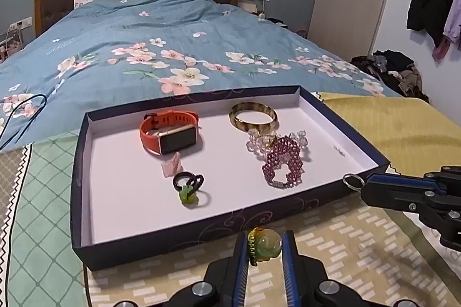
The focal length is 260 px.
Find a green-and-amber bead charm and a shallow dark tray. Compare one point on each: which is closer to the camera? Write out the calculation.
Green-and-amber bead charm: at (263, 242), depth: about 12.5 cm
Shallow dark tray: at (177, 239), depth: about 16.9 cm
Comparison: 12.5 < 16.9
Closer: green-and-amber bead charm
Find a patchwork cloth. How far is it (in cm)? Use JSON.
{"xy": [344, 247], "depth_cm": 20.5}
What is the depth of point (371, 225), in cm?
22.9
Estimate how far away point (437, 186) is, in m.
0.147
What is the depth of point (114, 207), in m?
0.195
